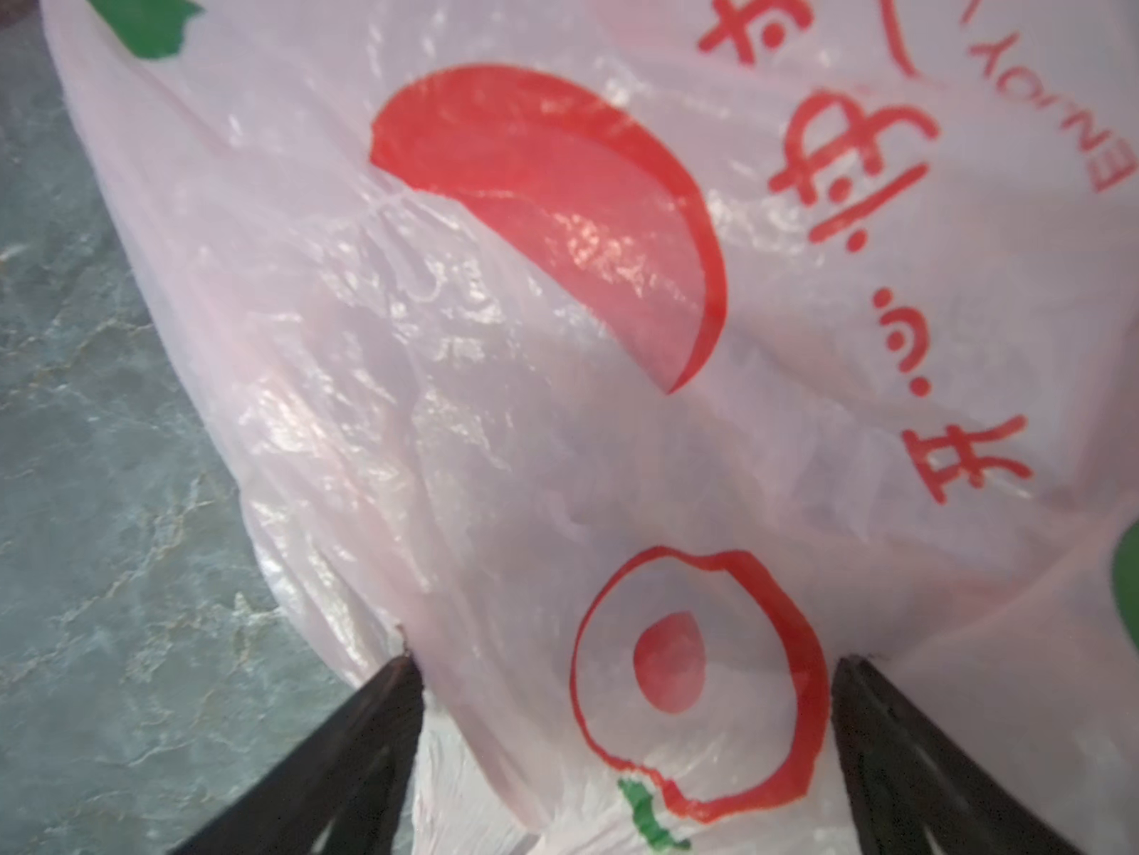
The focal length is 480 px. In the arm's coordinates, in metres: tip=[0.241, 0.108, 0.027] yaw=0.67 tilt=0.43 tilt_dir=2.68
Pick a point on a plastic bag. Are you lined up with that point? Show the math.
Plastic bag: at (693, 333)
Where the gripper would land: (636, 653)
Gap right in the picture ≈ 0.011 m
Gap up in the picture ≈ 0.065 m
Picture right, in the arm's axes = (cos(yaw), sin(yaw)) = (cos(0.67), sin(0.67)) = (0.784, 0.621)
Picture up, in the arm's axes = (-sin(yaw), cos(yaw)) = (-0.621, 0.784)
Move = gap right × picture right + gap up × picture up = 0.011 × (0.784, 0.621) + 0.065 × (-0.621, 0.784) = (-0.032, 0.058) m
Target = tip + move = (0.241, 0.108) + (-0.032, 0.058) = (0.209, 0.166) m
Length of the move = √((-0.032)² + 0.058²) = 0.066 m
Lined up (within 0.02 m)? 0.066 ≥ 0.02, so no
